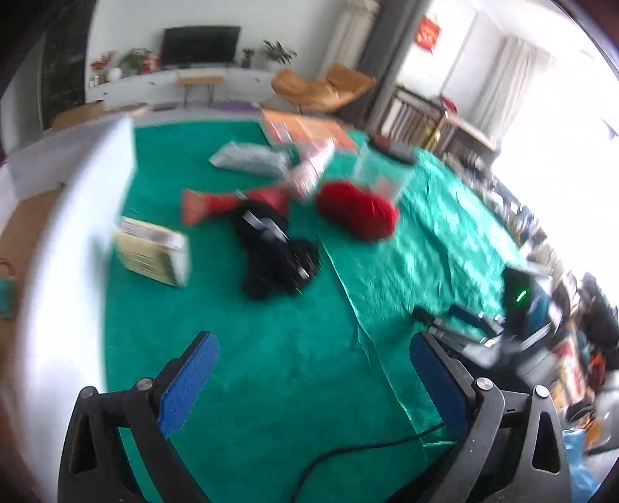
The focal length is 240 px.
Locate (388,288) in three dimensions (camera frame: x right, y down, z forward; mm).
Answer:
(94, 29, 289)

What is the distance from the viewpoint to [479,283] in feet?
1.18

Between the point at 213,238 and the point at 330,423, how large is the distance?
0.23 meters

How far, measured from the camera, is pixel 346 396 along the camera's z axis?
19.4 cm

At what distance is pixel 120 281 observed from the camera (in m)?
0.19

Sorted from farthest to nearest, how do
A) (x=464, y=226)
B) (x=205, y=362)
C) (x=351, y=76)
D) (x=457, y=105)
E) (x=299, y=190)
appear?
(x=457, y=105), (x=351, y=76), (x=464, y=226), (x=299, y=190), (x=205, y=362)

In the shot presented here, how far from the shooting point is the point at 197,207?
26.1 centimetres

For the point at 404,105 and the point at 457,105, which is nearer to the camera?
the point at 404,105

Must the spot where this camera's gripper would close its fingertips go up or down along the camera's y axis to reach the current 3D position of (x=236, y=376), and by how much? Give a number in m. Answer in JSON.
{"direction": "down", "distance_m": 0.059}

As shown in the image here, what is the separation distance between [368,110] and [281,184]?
8.525ft

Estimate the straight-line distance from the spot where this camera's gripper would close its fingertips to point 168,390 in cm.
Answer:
8.5

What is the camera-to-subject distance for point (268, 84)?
2067 mm

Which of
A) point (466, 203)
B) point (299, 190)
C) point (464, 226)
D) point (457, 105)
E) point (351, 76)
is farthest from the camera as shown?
point (457, 105)

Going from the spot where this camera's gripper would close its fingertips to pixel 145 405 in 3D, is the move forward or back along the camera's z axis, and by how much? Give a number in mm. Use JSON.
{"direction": "back", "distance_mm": 78}

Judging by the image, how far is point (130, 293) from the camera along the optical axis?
188mm

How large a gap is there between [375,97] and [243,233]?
2689 mm

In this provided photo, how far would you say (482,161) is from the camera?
2.31 metres

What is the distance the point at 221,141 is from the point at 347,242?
0.33 meters

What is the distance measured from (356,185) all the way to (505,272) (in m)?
0.26

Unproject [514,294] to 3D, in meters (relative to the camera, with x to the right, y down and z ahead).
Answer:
(0.153, 0.022, 0.133)

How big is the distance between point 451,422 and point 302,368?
0.15m

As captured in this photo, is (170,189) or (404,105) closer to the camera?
(170,189)

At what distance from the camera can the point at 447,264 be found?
14.04 inches

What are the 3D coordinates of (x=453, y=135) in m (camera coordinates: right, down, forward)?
(1.979, -1.838, 2.556)

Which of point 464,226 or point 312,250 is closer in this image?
point 312,250

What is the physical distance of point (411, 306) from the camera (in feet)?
0.93

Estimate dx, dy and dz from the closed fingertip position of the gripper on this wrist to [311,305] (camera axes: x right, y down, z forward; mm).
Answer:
(-2, 7, 115)
